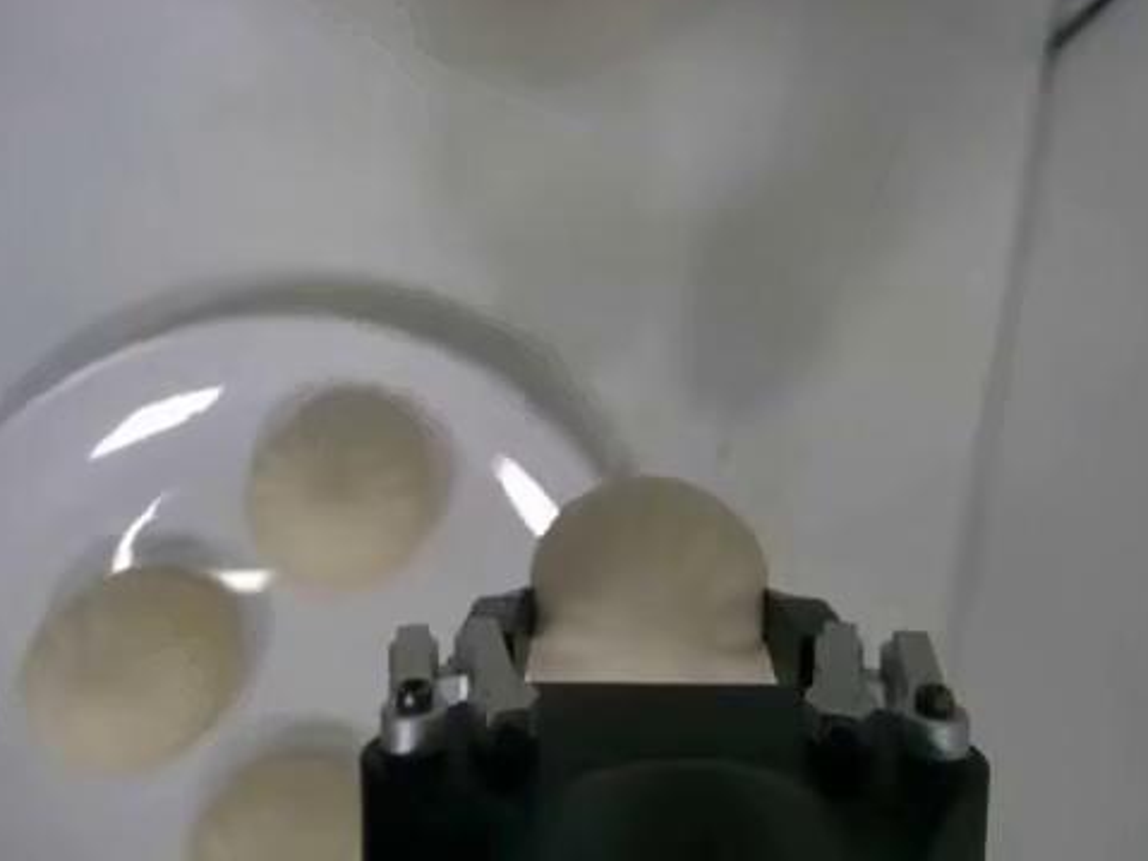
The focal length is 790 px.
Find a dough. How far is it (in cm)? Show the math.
Position in the image: (130, 682)
Opposite edges: (70, 602), (200, 733)
Apparent span = √((200 - 70)² + (733 - 602)²) = 185 px
Real span ≈ 8.9 cm
Distance from the camera = focal length · real span / apparent span = 790 · 8.9 / 185 = 38.0 cm
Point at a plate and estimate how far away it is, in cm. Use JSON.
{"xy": [92, 488], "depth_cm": 37.1}
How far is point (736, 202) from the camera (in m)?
0.470
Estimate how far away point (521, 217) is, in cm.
43.6
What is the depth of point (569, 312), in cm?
44.4
